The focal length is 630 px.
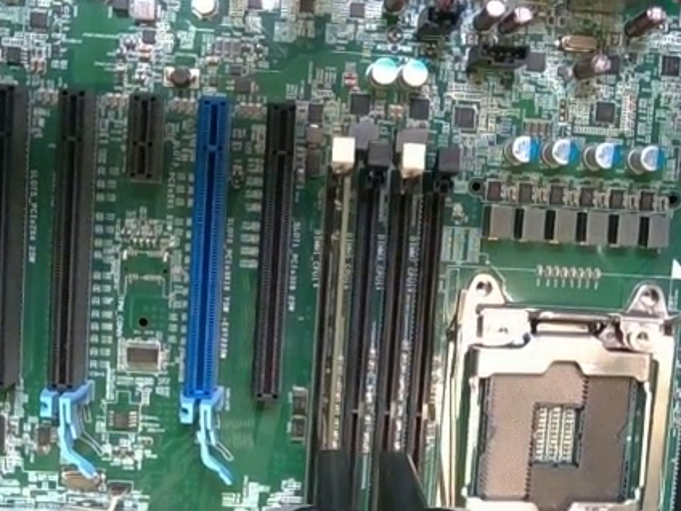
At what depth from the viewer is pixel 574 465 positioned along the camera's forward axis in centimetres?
21.4

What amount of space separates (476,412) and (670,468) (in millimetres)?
72

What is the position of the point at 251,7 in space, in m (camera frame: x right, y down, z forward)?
(-0.028, -0.077, 0.192)

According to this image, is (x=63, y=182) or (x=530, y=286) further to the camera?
(x=530, y=286)

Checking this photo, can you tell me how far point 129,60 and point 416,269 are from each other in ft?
0.36

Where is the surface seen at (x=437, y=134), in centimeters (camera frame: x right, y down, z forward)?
(3.1, -3.9, 20.2)

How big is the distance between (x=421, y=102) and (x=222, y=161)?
2.58 inches

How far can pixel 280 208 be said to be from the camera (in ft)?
0.63

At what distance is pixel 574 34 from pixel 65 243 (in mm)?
173

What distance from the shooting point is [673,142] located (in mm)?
209

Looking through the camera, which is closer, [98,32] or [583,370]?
[98,32]

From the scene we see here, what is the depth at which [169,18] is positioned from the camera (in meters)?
0.19

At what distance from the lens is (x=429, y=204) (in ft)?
0.65

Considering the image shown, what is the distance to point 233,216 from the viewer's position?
19.8 centimetres

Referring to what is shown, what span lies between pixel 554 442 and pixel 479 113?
0.11 metres

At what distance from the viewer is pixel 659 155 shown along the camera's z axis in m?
0.20

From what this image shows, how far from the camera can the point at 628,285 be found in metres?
0.21

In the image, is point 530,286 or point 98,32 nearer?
point 98,32

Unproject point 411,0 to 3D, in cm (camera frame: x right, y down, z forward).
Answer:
(2.2, -8.0, 19.6)

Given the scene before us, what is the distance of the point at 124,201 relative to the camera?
0.637 ft

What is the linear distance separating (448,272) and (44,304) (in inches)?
5.06
